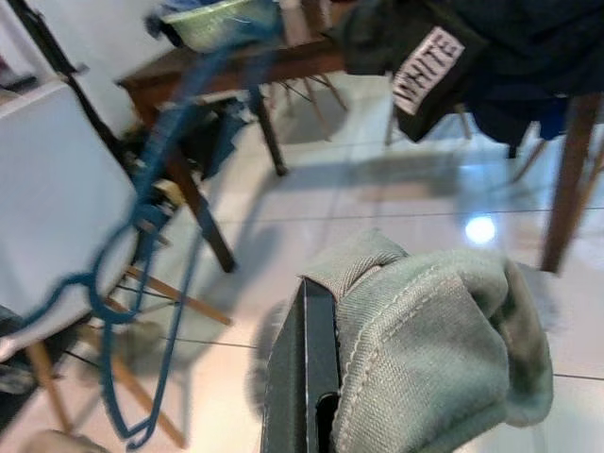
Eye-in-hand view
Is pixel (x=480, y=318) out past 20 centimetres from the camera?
no
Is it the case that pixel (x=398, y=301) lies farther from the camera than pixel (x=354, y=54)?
no
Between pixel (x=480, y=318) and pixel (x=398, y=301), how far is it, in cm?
around 2.3 centimetres
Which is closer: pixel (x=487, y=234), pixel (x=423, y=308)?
pixel (x=423, y=308)
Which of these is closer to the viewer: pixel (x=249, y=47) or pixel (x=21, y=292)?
pixel (x=21, y=292)
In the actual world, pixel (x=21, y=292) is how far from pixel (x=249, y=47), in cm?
around 65.5 centimetres
